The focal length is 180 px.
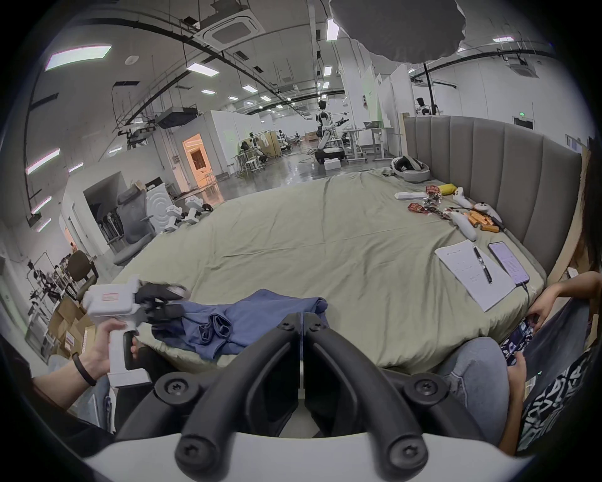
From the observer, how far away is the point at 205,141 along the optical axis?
5820 mm

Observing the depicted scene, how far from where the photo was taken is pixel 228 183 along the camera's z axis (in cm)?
527.5

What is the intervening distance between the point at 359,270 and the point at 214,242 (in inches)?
23.94

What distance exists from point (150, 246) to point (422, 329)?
1500mm

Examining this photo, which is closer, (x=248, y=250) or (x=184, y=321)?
(x=184, y=321)

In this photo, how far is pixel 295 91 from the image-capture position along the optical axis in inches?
217.26

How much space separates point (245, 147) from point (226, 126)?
57.19 inches

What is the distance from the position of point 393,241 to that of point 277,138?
709.1 cm

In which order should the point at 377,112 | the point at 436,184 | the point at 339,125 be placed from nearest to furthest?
the point at 436,184
the point at 377,112
the point at 339,125

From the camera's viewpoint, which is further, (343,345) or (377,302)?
(377,302)

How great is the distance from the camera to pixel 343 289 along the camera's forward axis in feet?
1.23

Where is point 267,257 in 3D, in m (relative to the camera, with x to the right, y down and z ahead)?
(-0.103, 0.048, 0.541)

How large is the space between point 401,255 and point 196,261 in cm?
70.3

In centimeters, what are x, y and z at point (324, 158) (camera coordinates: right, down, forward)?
(54.8, -192.2, 385.8)

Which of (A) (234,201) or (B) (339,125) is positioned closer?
(A) (234,201)

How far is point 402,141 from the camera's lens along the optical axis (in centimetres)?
268.4

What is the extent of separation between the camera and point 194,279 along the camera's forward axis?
52.6cm

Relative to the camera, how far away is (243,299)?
0.38 metres

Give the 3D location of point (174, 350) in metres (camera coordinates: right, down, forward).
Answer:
(-0.303, 0.260, 0.302)

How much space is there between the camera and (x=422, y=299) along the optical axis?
0.963ft

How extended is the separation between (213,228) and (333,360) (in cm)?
94.2

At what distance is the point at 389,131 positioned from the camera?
3.17m

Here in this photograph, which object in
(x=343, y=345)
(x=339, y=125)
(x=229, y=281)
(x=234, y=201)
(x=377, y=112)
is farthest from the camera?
(x=339, y=125)
